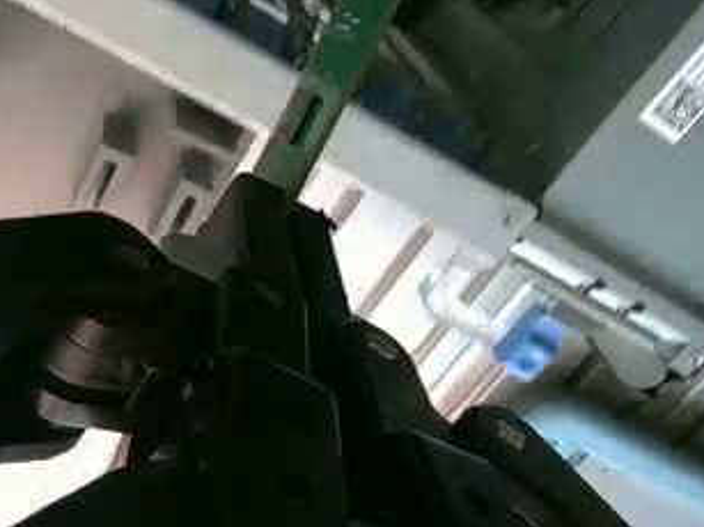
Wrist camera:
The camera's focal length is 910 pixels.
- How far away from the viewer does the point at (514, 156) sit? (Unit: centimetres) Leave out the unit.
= 25.5
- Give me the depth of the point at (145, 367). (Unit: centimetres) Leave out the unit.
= 11.8
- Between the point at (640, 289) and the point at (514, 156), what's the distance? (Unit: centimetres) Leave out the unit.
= 4.8
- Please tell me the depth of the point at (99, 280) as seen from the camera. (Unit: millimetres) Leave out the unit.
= 106
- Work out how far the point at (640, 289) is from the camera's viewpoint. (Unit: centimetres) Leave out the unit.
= 25.0
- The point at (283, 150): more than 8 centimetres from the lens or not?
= yes
